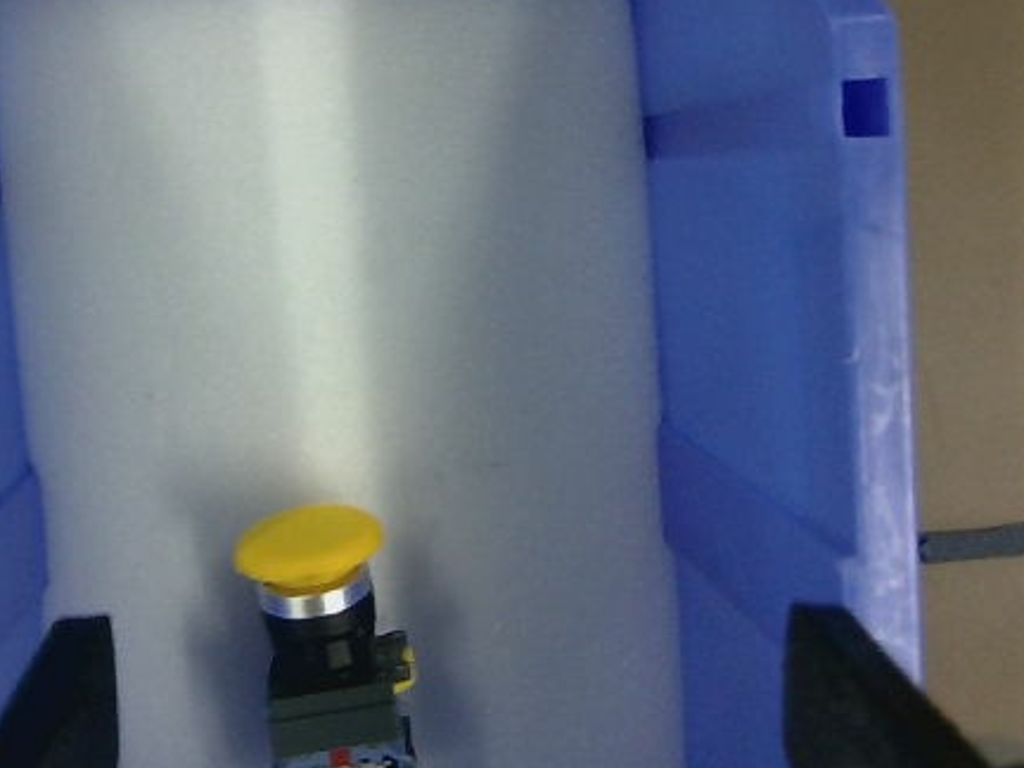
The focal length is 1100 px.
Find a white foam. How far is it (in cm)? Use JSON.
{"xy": [328, 214], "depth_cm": 29.9}
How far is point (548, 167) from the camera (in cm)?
29.9
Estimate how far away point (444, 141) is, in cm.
29.9
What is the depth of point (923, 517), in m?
0.337
